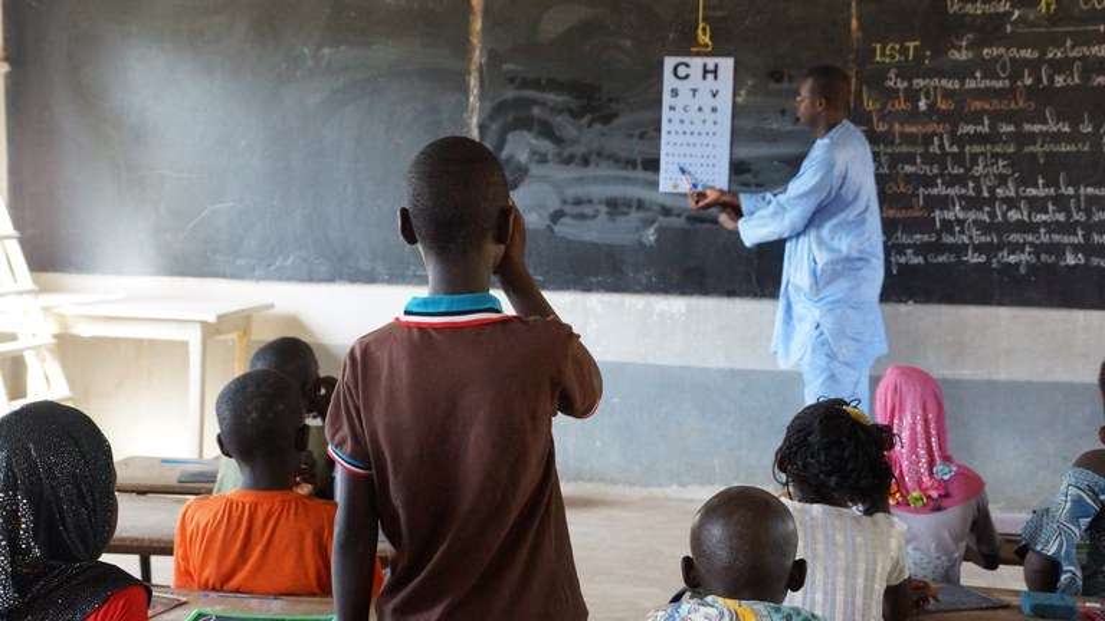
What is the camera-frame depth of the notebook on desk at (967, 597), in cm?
210.7
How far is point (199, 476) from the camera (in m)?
3.06
